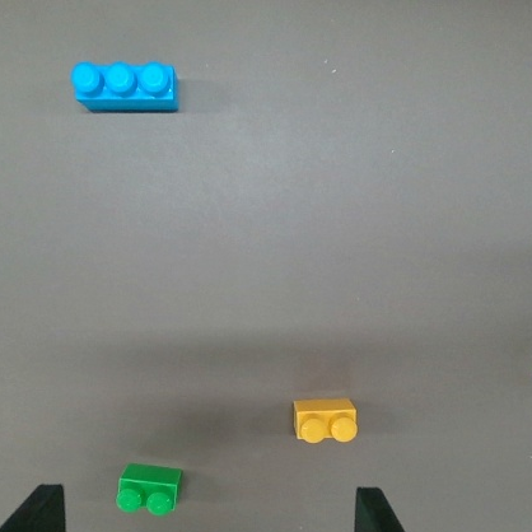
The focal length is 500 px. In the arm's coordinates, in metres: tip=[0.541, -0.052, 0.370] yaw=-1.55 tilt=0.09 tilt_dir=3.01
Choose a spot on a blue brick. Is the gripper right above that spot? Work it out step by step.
Blue brick: at (116, 88)
Where the gripper would land: (238, 308)
Offset right in the image ≈ -0.108 m
Offset up in the image ≈ 0.219 m
Image right, in the arm's axes = (cos(yaw), sin(yaw)) = (cos(-1.55), sin(-1.55)) = (0.021, -1.000)
Image up, in the arm's axes = (-sin(yaw), cos(yaw)) = (1.000, 0.021)
Move = offset right × image right + offset up × image up = -0.108 × (0.021, -1.000) + 0.219 × (1.000, 0.021) = (0.217, 0.113) m
Target = tip + move = (0.541, -0.052) + (0.217, 0.113) = (0.758, 0.061) m
Length of the move = √(0.217² + 0.113²) = 0.245 m
Lined up (within 0.02 m)? 0.245 ≥ 0.02, so no
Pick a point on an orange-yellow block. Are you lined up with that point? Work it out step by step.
Orange-yellow block: at (320, 419)
Where the gripper would land: (238, 308)
Offset right in the image ≈ 0.083 m
Offset up in the image ≈ -0.110 m
Image right, in the arm's axes = (cos(yaw), sin(yaw)) = (cos(-1.55), sin(-1.55)) = (0.021, -1.000)
Image up, in the arm's axes = (-sin(yaw), cos(yaw)) = (1.000, 0.021)
Move = offset right × image right + offset up × image up = 0.083 × (0.021, -1.000) + (-0.110) × (1.000, 0.021) = (-0.108, -0.085) m
Target = tip + move = (0.541, -0.052) + (-0.108, -0.085) = (0.433, -0.137) m
Length of the move = √((-0.108)² + (-0.085)²) = 0.137 m
Lined up (within 0.02 m)? 0.137 ≥ 0.02, so no
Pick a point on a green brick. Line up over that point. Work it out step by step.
Green brick: at (147, 486)
Where the gripper would land: (238, 308)
Offset right in the image ≈ -0.102 m
Offset up in the image ≈ -0.184 m
Image right, in the arm's axes = (cos(yaw), sin(yaw)) = (cos(-1.55), sin(-1.55)) = (0.021, -1.000)
Image up, in the arm's axes = (-sin(yaw), cos(yaw)) = (1.000, 0.021)
Move = offset right × image right + offset up × image up = -0.102 × (0.021, -1.000) + (-0.184) × (1.000, 0.021) = (-0.186, 0.098) m
Target = tip + move = (0.541, -0.052) + (-0.186, 0.098) = (0.355, 0.046) m
Length of the move = √((-0.186)² + 0.098²) = 0.210 m
Lined up before moving (within 0.02 m)? 0.210 ≥ 0.02, so no
